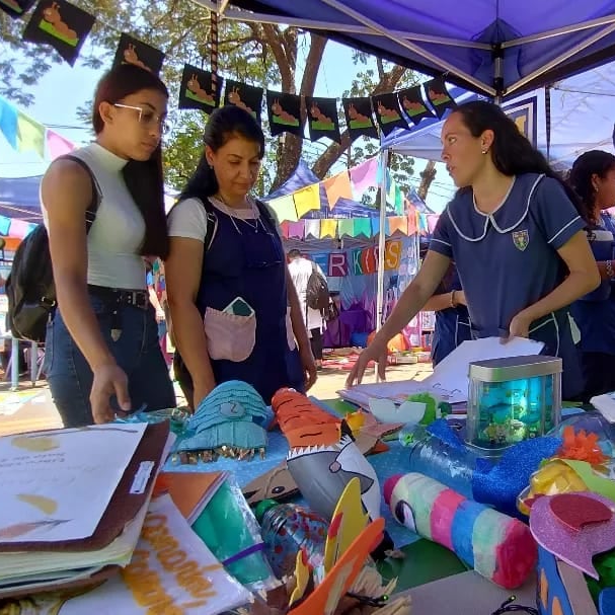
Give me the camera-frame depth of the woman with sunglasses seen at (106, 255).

around 179 cm

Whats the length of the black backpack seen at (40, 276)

around 49 cm

